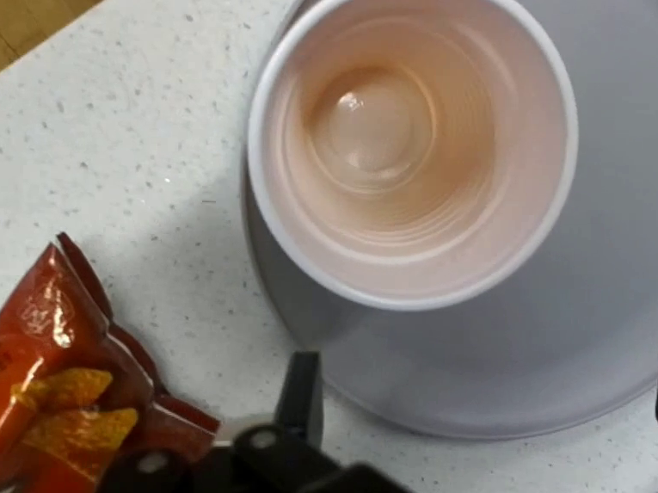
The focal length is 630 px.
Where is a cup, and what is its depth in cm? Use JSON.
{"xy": [415, 110], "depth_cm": 28.4}
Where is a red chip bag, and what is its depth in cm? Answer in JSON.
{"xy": [55, 401], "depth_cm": 25.5}
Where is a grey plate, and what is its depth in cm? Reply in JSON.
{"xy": [510, 364], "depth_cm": 33.6}
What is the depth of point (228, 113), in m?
0.278
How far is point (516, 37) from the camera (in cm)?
17.1
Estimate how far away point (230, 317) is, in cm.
31.1
